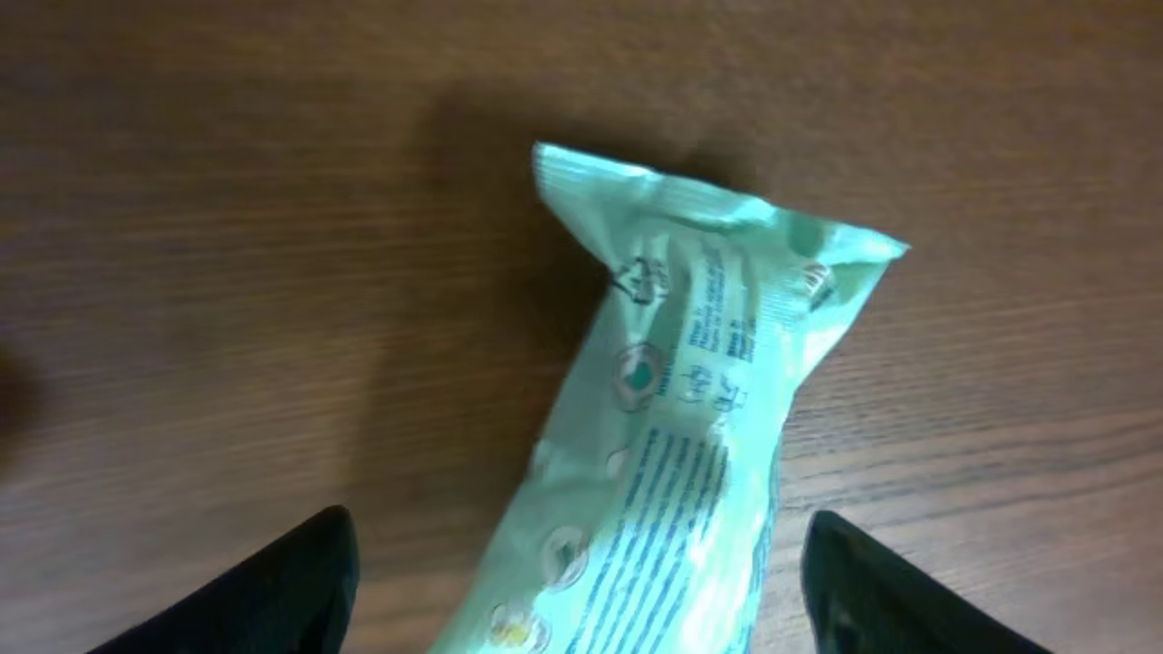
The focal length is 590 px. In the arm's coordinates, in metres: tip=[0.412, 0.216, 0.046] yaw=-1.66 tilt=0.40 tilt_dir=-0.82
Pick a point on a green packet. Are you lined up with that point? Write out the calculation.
Green packet: at (624, 564)
Where the gripper would land: (554, 504)
Gap right in the image ≈ 0.010 m
Gap up in the image ≈ -0.008 m
Image right, in the arm's axes = (cos(yaw), sin(yaw)) = (cos(-1.66), sin(-1.66)) = (-0.089, -0.996)
Image up, in the arm's axes = (-sin(yaw), cos(yaw)) = (0.996, -0.089)
Move = gap right * image right + gap up * image up = 0.010 * (-0.089, -0.996) + (-0.008) * (0.996, -0.089) = (-0.009, -0.009) m
Target = tip + move = (0.412, 0.216) + (-0.009, -0.009) = (0.403, 0.207) m
Length of the move = sqrt((-0.009)^2 + (-0.009)^2) = 0.013 m
Lined up (within 0.02 m)? 0.013 < 0.02, so yes
